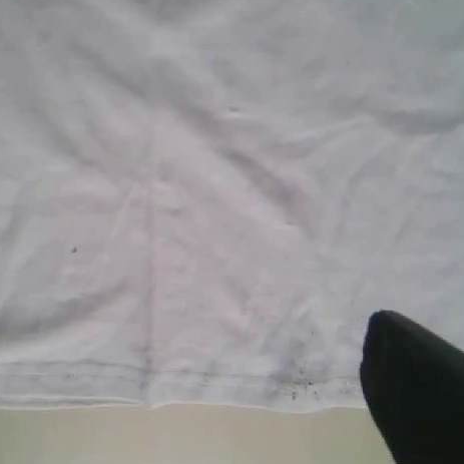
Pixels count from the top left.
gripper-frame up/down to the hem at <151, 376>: down by 12.7 cm
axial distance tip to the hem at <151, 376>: 14.3 cm
